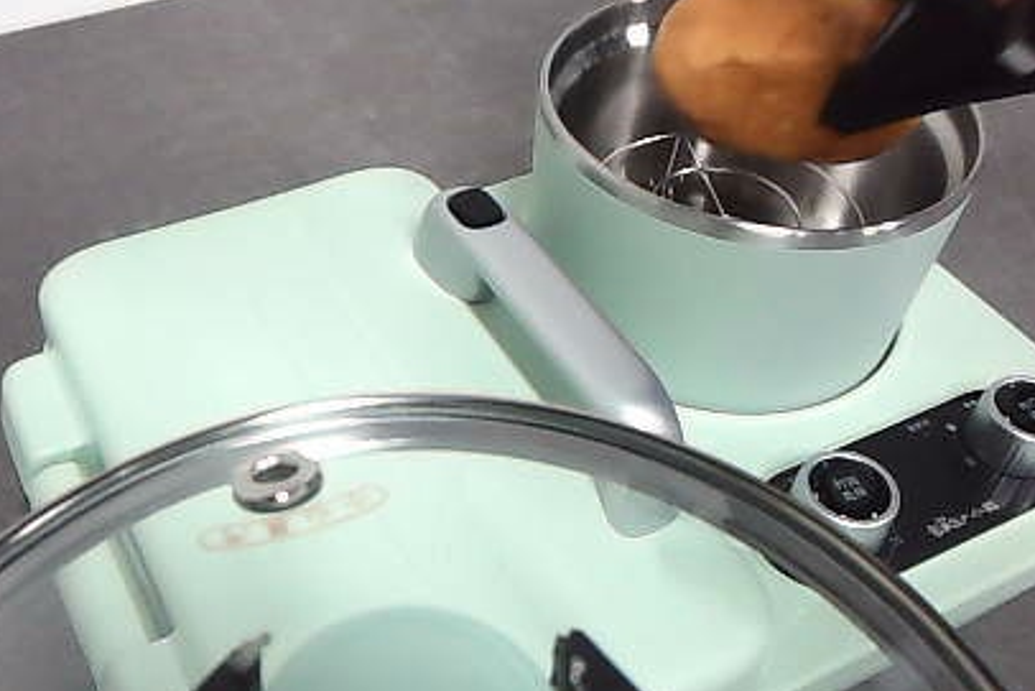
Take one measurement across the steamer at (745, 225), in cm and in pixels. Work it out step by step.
Physical size ~ 14.4 cm
Endpoints: (536, 137), (914, 296)
Size in the image = sqrt((914 - 536)**2 + (296 - 137)**2) = 410 px
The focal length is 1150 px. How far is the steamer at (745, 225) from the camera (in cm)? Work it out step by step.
Depth = focal length * physical size / size in the image = 1150 * 14.4 / 410 = 40.4 cm
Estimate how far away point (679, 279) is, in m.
0.386
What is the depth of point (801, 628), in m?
0.359
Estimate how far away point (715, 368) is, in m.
0.410
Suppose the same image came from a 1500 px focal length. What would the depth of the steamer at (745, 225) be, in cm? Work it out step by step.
Depth = focal length * physical size / size in the image = 1500 * 14.4 / 410 = 52.7 cm
